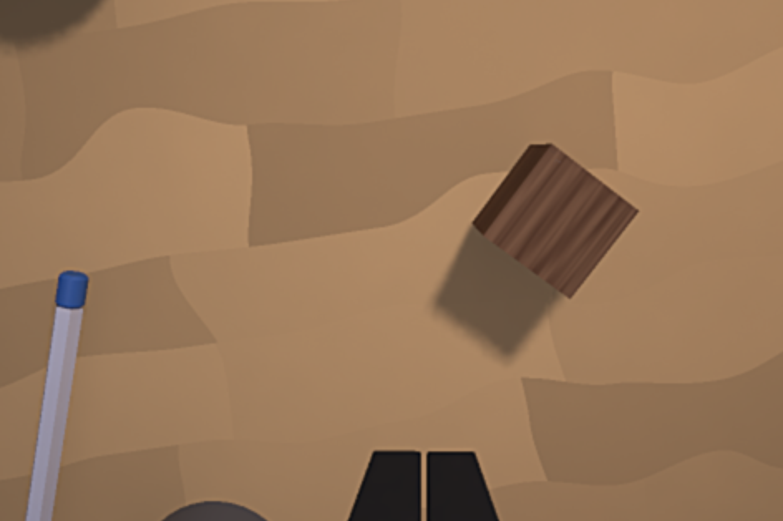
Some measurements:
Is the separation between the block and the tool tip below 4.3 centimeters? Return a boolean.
False
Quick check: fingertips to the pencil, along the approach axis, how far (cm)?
Roughly 8.1 centimeters.
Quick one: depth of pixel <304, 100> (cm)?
It's about 19.5 centimeters away.
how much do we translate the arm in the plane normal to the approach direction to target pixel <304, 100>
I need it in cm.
Move 3.6 centimeters left and 7.6 centimeters up.
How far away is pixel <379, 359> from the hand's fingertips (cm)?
Around 9.4 centimeters to pixel <379, 359>.
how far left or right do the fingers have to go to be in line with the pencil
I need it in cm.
Around 11.6 centimeters left.
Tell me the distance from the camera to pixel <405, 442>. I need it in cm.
21.6 centimeters.
